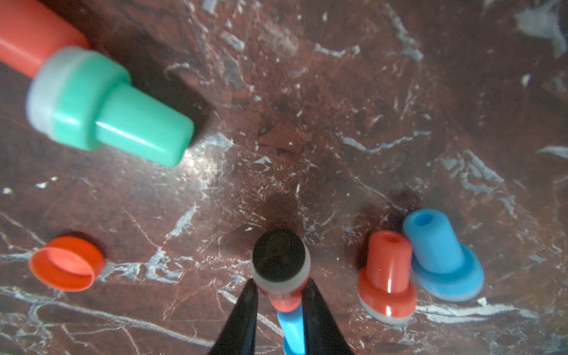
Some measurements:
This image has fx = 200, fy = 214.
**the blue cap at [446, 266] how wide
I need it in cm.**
Approximately 2.4 cm

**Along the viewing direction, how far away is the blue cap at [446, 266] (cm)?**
Approximately 8.7 cm

